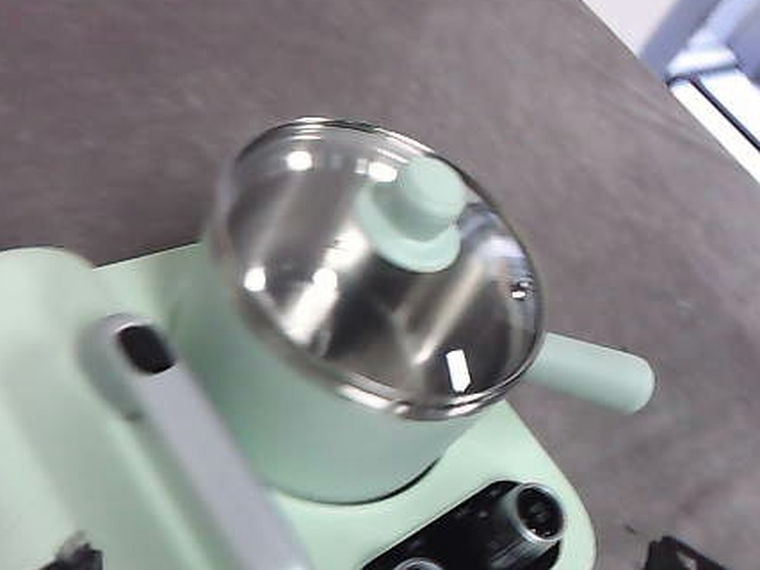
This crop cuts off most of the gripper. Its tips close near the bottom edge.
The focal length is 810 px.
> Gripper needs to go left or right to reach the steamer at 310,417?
left
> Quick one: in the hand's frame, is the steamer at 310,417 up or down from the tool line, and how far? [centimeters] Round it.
down: 6 centimeters
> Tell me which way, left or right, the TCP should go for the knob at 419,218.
right
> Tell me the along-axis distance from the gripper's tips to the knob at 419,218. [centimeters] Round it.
approx. 22 centimeters
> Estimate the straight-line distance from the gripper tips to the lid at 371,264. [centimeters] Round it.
approx. 22 centimeters
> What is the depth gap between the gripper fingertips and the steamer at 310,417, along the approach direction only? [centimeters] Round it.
approx. 19 centimeters
